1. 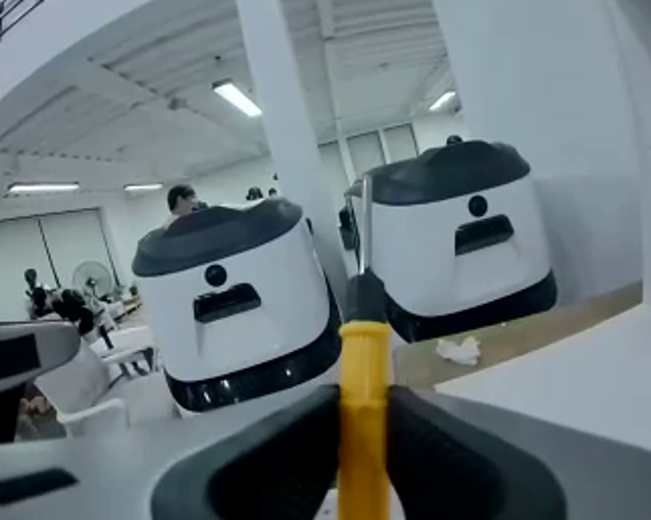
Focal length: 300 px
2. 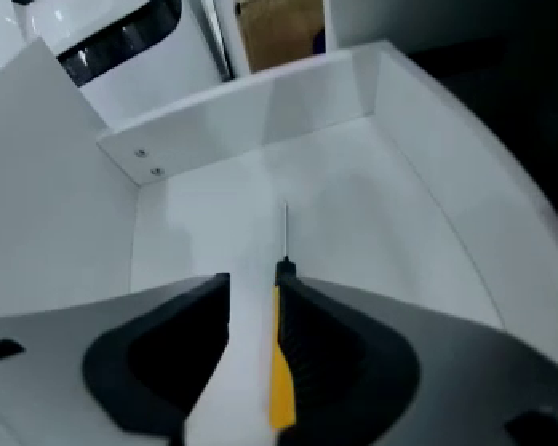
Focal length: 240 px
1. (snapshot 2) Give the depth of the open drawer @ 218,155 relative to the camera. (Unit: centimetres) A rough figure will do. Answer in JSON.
{"value_cm": 25}
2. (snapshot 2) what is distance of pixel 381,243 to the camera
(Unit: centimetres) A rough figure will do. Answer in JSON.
{"value_cm": 20}
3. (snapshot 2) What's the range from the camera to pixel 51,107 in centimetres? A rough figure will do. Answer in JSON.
{"value_cm": 13}
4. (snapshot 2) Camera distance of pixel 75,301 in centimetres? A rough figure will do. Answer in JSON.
{"value_cm": 15}
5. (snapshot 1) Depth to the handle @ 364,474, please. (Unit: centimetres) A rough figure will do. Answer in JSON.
{"value_cm": 10}
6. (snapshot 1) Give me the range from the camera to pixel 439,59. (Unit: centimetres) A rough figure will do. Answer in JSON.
{"value_cm": 345}
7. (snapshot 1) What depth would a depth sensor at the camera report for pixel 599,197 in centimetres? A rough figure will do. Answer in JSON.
{"value_cm": 64}
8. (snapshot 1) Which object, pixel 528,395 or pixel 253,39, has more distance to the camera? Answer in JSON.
{"value": "pixel 253,39"}
